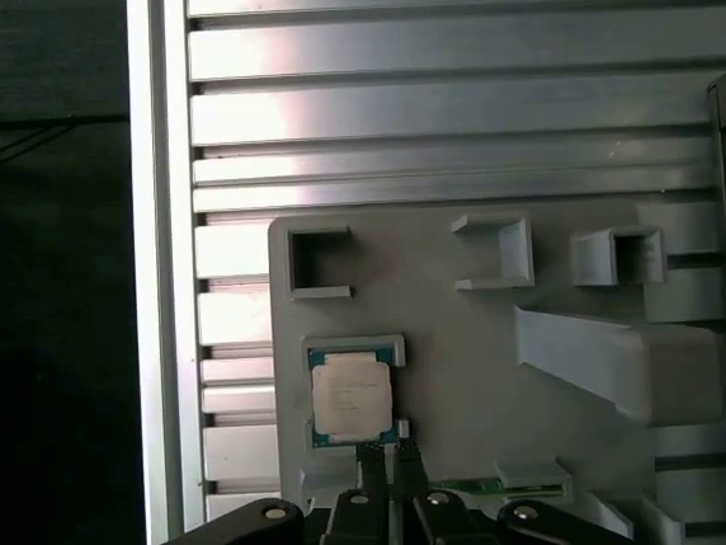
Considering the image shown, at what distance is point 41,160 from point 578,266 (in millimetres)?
1243

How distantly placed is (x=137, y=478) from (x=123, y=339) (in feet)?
1.029

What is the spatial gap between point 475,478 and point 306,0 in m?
0.301

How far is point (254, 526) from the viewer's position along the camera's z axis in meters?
0.100

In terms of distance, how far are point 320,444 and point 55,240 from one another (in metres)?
1.110

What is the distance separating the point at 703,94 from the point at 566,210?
0.368ft

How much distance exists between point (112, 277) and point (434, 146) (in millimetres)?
1039

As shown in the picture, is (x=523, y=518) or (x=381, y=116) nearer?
(x=523, y=518)

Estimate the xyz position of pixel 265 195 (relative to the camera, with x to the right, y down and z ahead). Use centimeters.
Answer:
(-5.8, -4.7, 30.1)

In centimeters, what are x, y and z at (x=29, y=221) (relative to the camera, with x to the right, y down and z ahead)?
(-76.7, -11.7, 113.9)

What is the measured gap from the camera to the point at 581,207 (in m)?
0.296

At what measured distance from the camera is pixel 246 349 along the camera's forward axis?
0.302m

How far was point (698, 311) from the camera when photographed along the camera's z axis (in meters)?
0.300

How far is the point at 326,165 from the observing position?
0.302 metres

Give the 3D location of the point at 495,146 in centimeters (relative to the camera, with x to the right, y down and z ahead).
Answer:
(8.0, -7.6, 30.3)

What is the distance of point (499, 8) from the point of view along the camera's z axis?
0.304 m

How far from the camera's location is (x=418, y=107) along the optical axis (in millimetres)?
302

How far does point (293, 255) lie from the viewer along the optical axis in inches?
10.19

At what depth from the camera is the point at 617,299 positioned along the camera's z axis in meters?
0.295

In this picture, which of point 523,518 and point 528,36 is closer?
point 523,518

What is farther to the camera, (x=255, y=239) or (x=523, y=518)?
(x=255, y=239)
